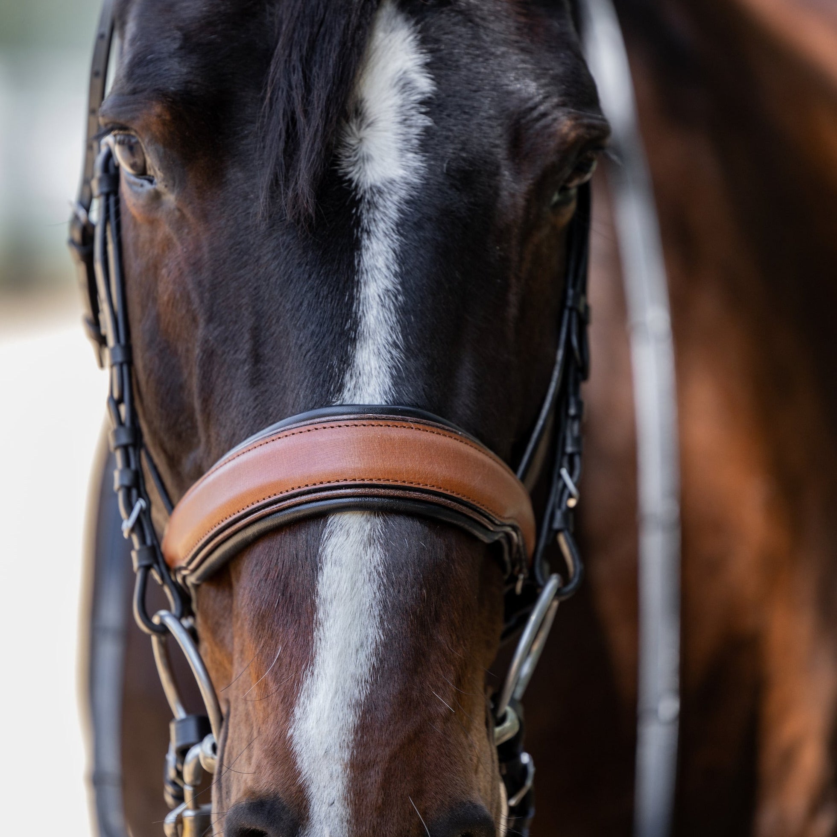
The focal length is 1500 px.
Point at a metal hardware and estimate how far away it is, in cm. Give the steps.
Position in the image: (529, 646)
Endpoints: (499, 720), (557, 574)
Size in pixels = √((557 - 499)² + (720 - 574)²) = 157 px
True size ≈ 6.5 cm
Distance = focal length · true size / size in pixels = 1500 · 6.5 / 157 = 62.1 cm
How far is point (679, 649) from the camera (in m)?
0.801
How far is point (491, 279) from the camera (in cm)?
59.6
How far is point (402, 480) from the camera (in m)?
0.545
